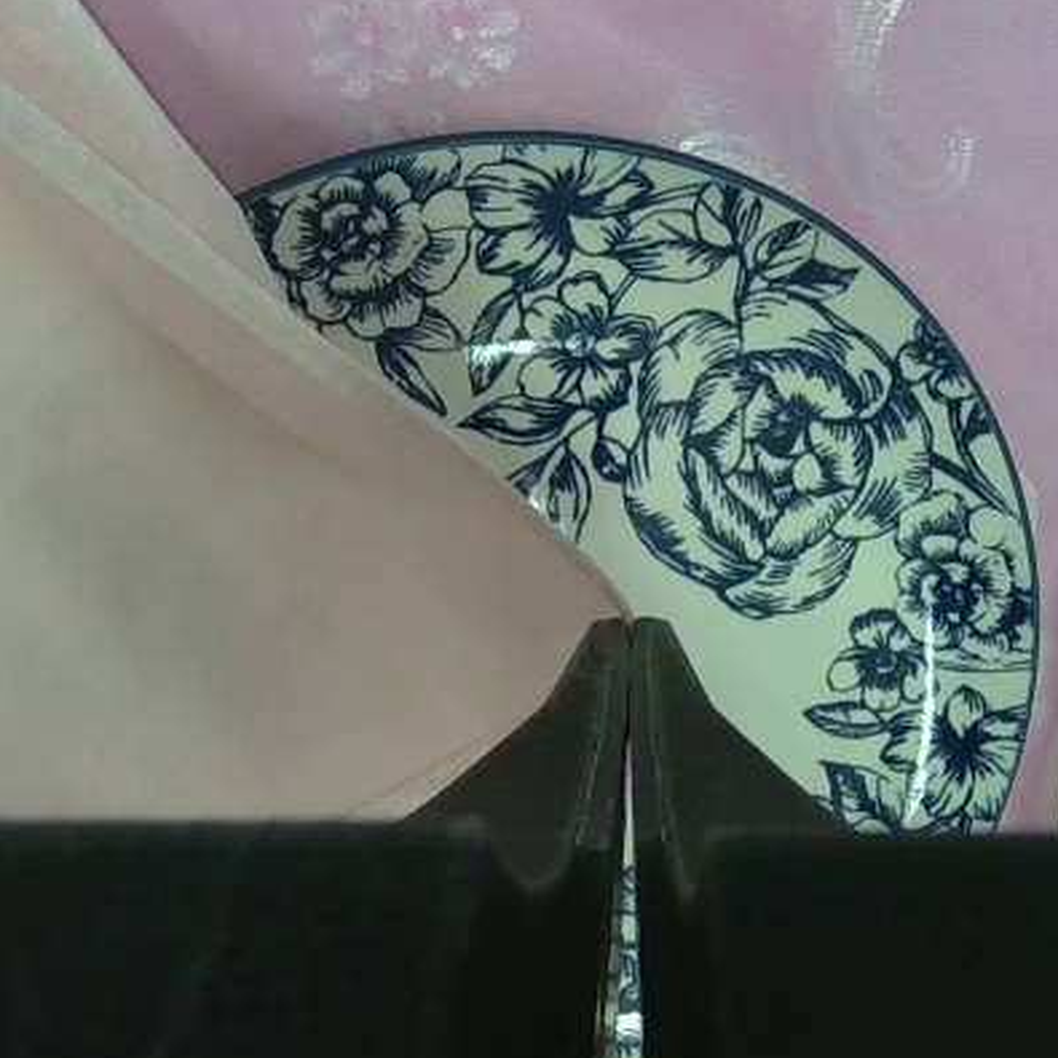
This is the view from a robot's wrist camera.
Operator: Given the cloth seen at (132,558) and the saucer seen at (703,379), return the one farther from the camera. Return JSON.
Robot: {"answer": "saucer"}
Operator: the saucer seen at (703,379), width
(Unit: inches) Round it. Return JSON.
Robot: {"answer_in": 3}
Operator: How far is the saucer seen at (703,379) located from the cloth seen at (132,558) in inches? Round it. Return JSON.
Robot: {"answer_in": 4}
